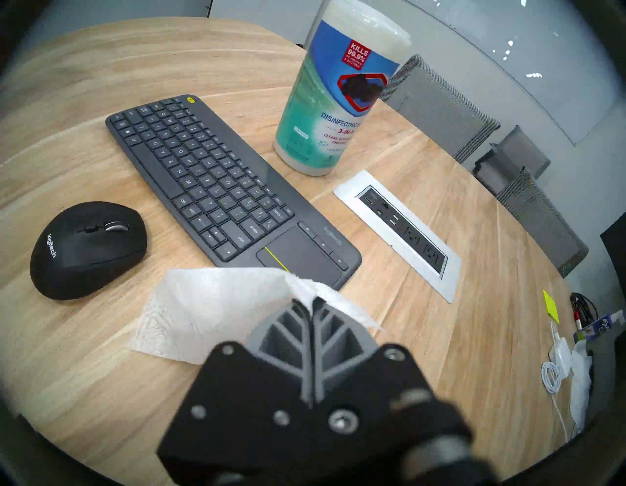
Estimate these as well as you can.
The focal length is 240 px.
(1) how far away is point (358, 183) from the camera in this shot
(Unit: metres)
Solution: 0.406 m
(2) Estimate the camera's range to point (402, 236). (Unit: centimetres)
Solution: 37.3 cm
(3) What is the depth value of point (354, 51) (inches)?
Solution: 8.9 in
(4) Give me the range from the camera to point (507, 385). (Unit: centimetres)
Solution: 29.2 cm
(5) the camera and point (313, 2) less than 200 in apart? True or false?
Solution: true
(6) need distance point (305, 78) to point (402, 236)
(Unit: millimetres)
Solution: 265 mm
